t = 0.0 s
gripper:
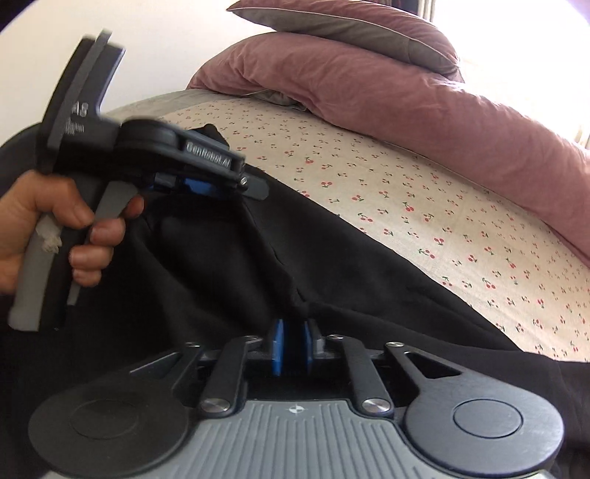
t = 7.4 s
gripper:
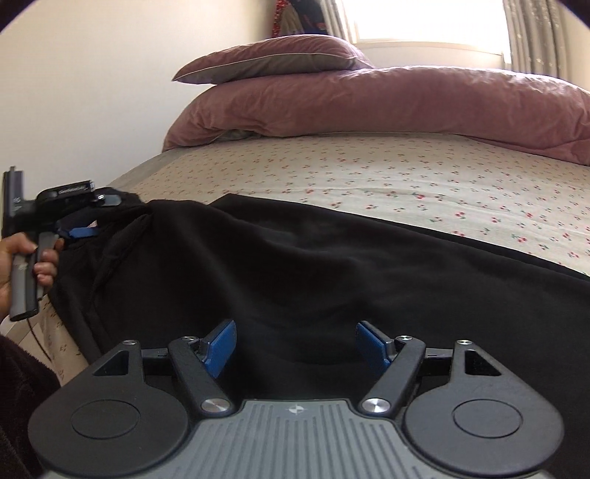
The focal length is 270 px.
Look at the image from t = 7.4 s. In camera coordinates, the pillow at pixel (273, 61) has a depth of 26.1 inches.
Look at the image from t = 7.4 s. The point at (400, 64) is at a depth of 71.2 inches.
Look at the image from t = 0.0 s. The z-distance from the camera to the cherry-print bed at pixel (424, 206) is 13.1 inches.
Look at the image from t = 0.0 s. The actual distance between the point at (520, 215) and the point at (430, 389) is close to 18.8 inches.
